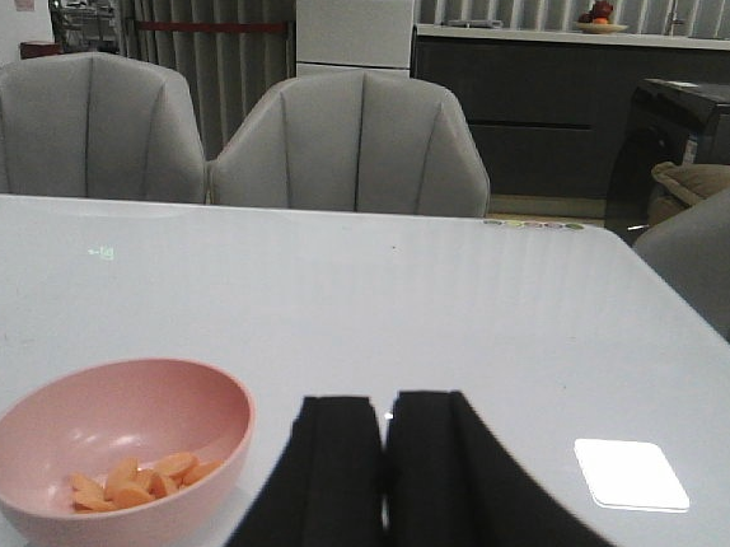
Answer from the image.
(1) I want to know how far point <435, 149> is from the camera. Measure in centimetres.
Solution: ~110.2 cm.
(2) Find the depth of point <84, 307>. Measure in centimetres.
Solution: ~58.7 cm.
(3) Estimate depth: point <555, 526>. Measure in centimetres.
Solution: ~7.7 cm.
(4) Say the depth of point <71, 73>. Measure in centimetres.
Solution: ~115.9 cm.
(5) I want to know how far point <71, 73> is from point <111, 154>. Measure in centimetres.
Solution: ~16.3 cm.
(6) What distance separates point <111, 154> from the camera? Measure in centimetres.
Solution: ~116.4 cm.
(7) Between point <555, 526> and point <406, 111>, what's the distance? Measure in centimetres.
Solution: ~110.7 cm.
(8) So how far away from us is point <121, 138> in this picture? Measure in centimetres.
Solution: ~115.3 cm.
